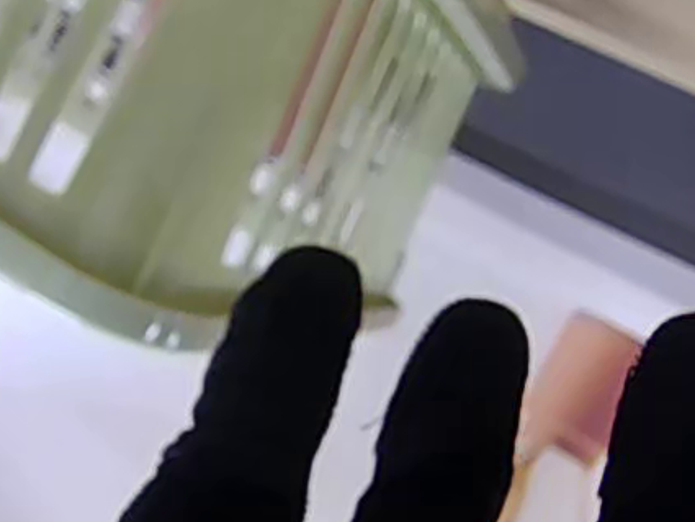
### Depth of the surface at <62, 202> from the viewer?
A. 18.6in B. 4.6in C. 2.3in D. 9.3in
D

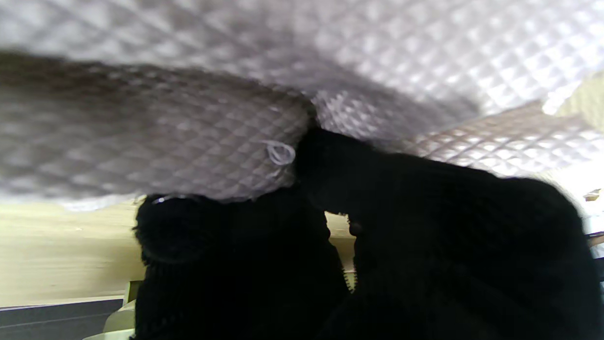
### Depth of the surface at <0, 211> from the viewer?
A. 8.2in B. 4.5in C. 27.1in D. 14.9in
B

